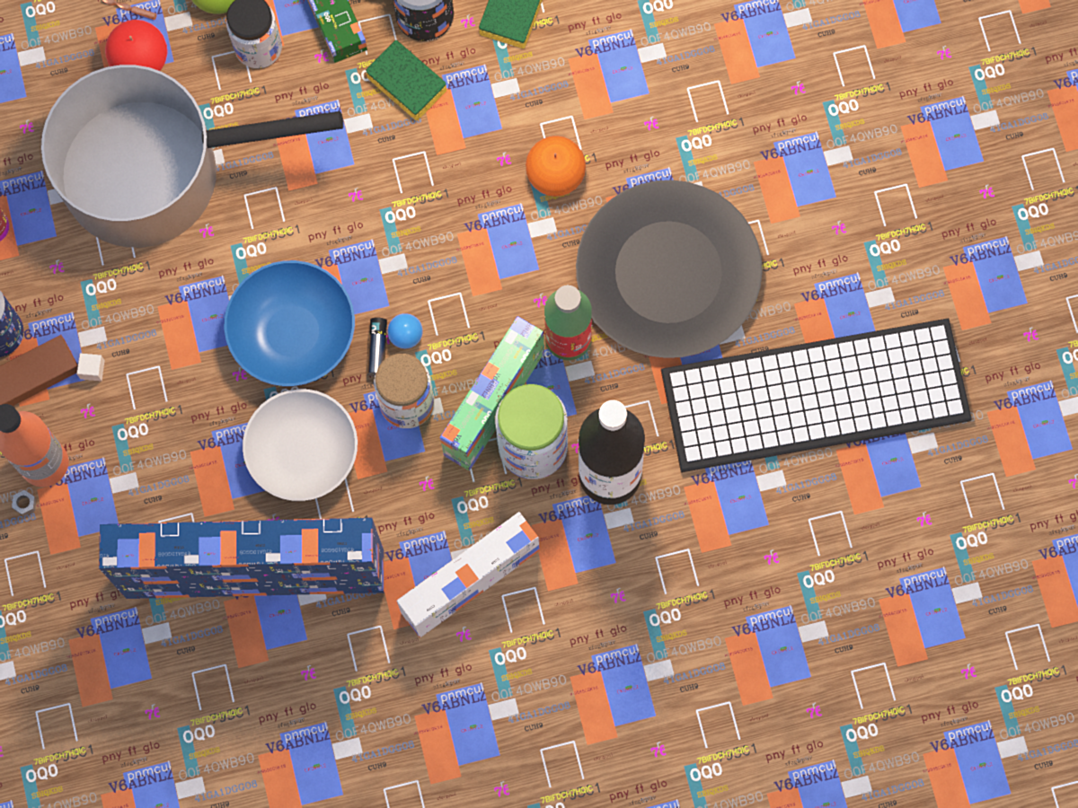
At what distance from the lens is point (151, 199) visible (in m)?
3.37

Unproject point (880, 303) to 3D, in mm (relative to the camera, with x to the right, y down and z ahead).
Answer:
(420, -123, 3326)

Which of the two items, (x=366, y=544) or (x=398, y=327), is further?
(x=398, y=327)

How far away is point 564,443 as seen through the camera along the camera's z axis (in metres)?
3.20

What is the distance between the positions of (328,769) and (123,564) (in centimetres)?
36.0

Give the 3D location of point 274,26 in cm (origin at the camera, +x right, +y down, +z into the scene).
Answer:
(-32.6, -46.6, 333.8)

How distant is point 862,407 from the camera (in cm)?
327.6

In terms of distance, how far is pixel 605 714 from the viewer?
10.517 feet

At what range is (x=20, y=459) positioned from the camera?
3148 millimetres

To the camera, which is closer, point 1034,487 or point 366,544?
point 366,544

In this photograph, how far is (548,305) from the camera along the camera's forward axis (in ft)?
10.48

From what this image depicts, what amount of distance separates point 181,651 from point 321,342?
413 mm

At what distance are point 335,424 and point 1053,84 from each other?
3.260 ft

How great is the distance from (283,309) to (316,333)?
0.171 ft

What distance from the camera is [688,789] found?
10.440 ft

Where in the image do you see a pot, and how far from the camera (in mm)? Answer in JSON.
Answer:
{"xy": [143, 153], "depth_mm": 3385}

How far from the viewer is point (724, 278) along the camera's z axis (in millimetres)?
3331
